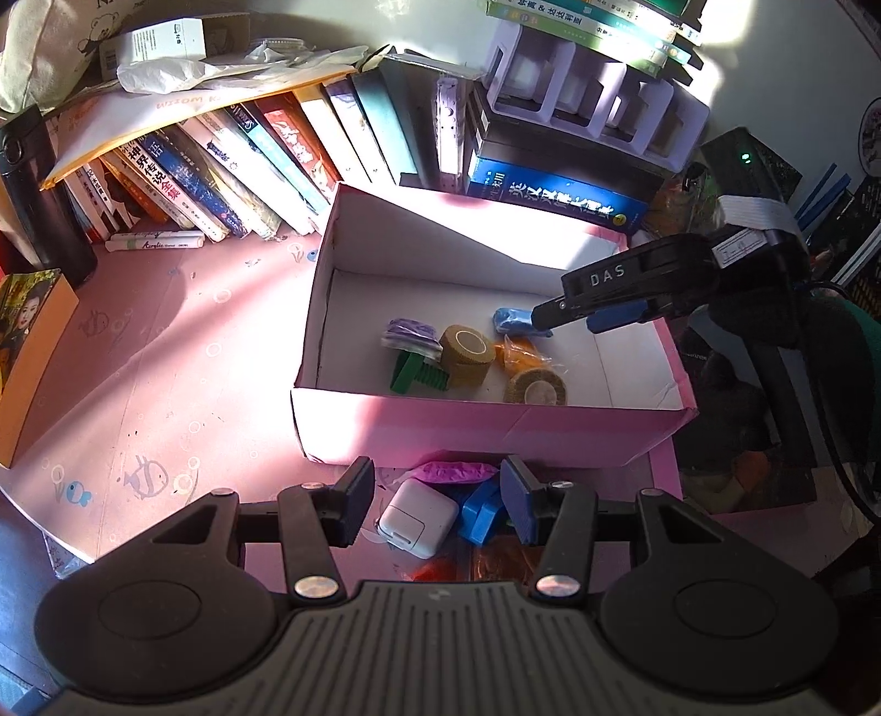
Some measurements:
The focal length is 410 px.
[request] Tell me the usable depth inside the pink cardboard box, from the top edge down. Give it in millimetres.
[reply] 100
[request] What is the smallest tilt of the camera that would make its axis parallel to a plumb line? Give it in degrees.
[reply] 37
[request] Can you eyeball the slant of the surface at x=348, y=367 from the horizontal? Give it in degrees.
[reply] 2
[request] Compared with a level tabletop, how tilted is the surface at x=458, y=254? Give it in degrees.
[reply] 89
